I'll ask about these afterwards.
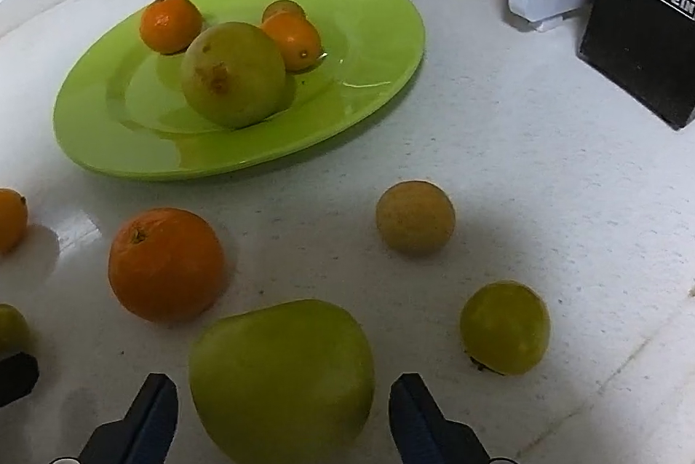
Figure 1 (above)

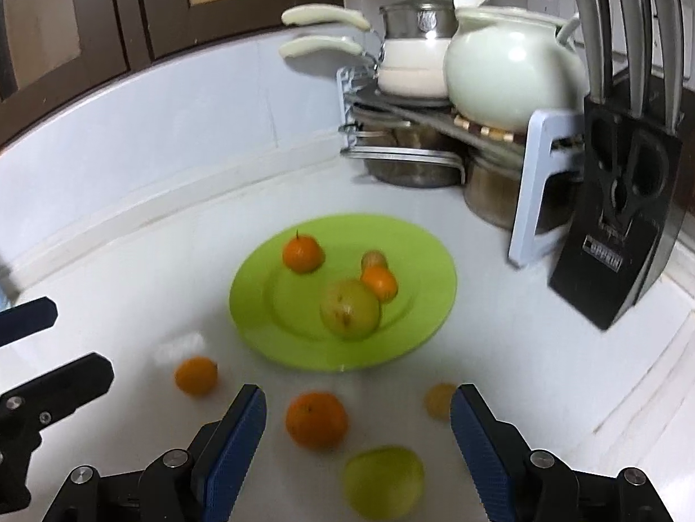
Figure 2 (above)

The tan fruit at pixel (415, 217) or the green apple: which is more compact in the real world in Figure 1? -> The tan fruit
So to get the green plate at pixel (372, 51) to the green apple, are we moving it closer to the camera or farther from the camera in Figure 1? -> Closer
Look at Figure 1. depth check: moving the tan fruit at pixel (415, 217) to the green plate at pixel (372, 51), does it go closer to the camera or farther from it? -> Farther
